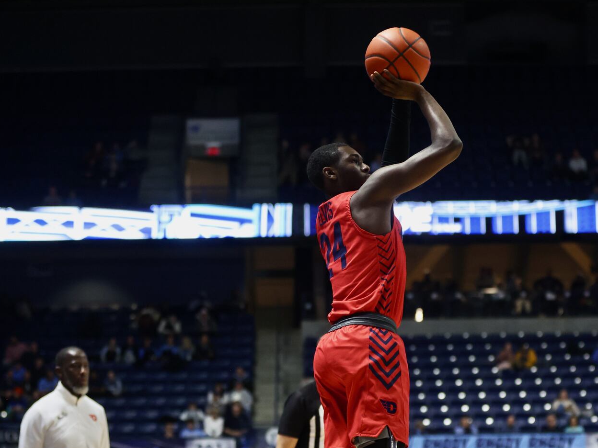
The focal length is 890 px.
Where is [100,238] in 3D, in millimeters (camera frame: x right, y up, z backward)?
(-4061, -300, -18419)

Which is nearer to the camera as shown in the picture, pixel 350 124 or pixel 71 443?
pixel 71 443

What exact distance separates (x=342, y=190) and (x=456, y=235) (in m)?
15.2

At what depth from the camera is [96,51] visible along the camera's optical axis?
68.2ft

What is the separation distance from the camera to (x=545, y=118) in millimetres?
23273

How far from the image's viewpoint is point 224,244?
1858 centimetres

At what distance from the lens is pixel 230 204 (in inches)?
730

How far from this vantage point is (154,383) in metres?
17.5

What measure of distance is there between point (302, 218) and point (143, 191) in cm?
523

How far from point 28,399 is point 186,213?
480 cm

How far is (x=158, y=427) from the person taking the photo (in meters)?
15.6

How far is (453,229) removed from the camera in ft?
59.7

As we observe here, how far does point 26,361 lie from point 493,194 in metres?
9.99

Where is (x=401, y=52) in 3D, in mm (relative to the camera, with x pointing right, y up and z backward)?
(374, 627, -3247)

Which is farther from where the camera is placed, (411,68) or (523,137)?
(523,137)

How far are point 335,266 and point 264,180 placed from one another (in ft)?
61.4

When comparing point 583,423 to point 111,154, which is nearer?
point 583,423

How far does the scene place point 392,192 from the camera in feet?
10.2

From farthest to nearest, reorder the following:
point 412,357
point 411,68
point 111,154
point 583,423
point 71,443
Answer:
point 111,154 > point 412,357 > point 583,423 > point 71,443 > point 411,68

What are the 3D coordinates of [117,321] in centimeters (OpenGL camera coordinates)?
(-401, -216, -1982)

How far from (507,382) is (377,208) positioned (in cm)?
1439

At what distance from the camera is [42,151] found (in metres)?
22.9

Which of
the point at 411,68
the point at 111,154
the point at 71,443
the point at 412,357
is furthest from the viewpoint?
the point at 111,154
